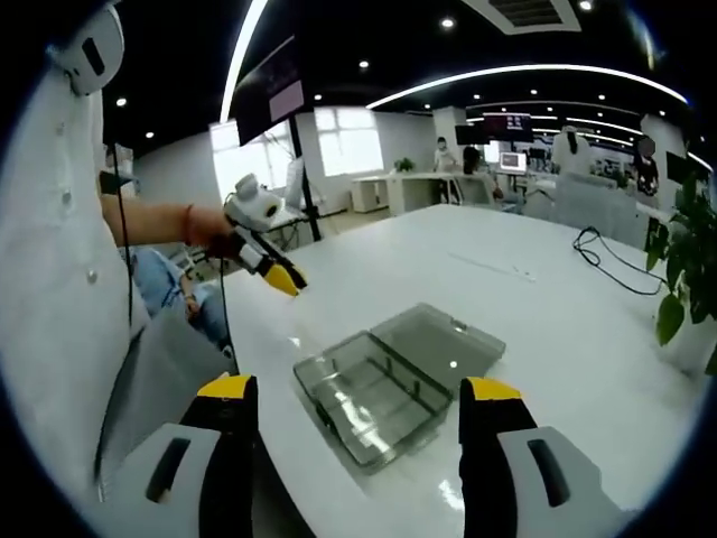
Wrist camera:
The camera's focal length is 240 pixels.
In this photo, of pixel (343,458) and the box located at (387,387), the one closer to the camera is pixel (343,458).
